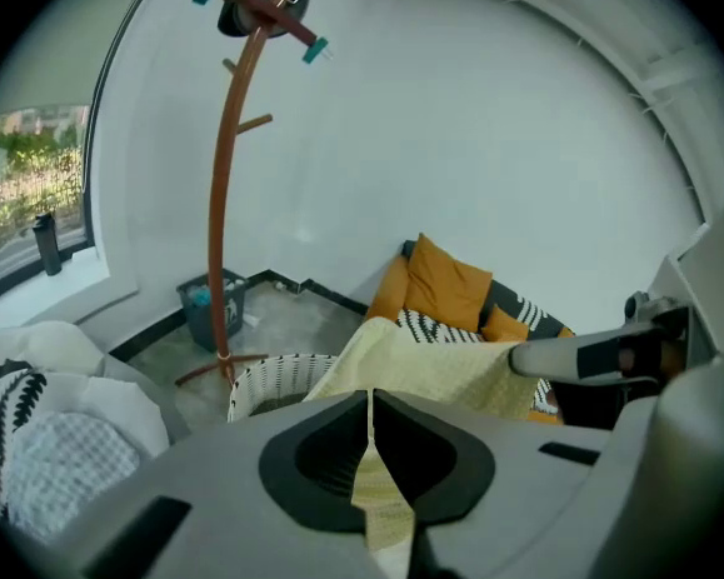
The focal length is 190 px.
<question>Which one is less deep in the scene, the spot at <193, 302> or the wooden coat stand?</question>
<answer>The wooden coat stand.</answer>
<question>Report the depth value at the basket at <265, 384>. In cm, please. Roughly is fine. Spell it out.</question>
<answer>Thirty-nine centimetres.</answer>
